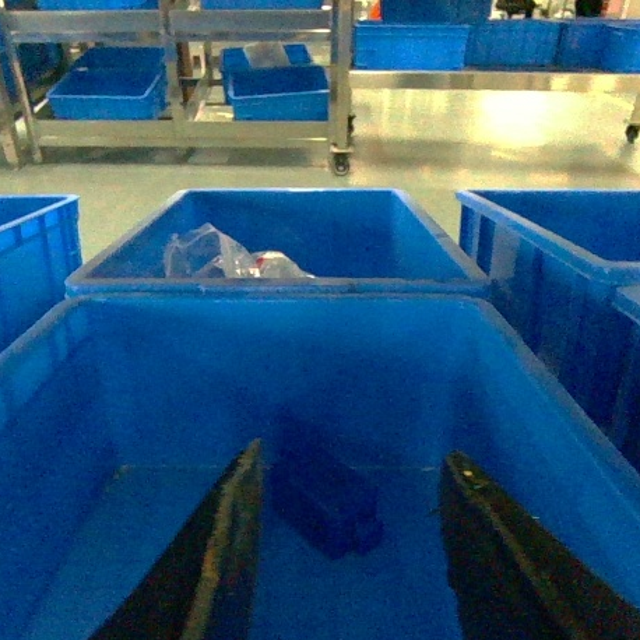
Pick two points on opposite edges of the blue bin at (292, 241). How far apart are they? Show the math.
Real size ≈ 33.9 cm
Endpoints: (118, 241), (452, 242)
Size in the image = sqrt((452 - 118)^2 + (242 - 241)^2) = 334 px
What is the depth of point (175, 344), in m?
0.44
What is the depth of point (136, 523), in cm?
42.4
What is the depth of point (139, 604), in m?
0.07
